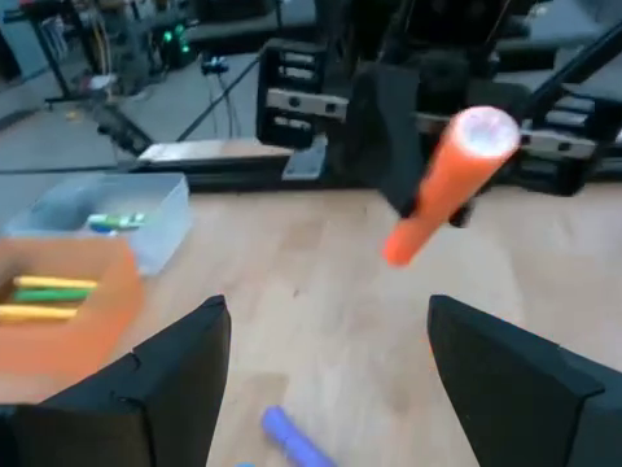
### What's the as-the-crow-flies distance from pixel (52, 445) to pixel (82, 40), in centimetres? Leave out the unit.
477.8

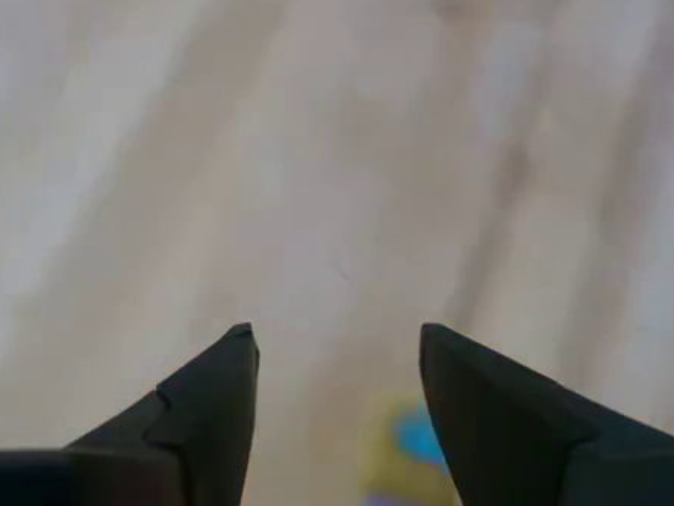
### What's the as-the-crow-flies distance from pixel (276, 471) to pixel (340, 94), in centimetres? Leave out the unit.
18.6

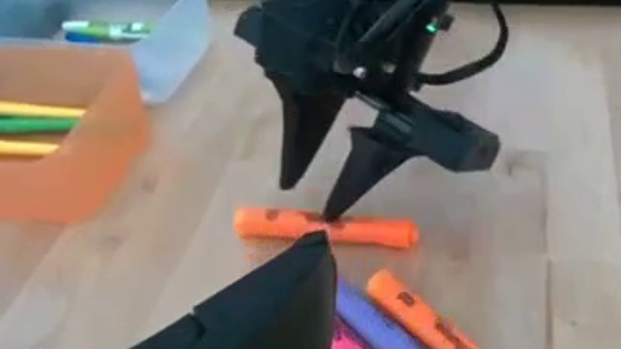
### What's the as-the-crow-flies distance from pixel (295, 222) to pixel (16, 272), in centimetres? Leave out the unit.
18.8

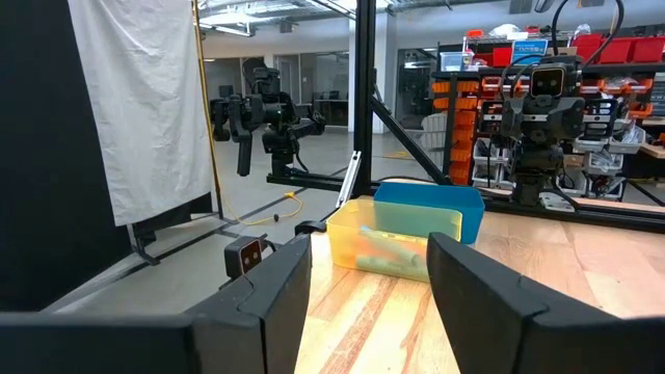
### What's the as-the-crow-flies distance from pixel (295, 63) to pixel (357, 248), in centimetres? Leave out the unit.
528.1

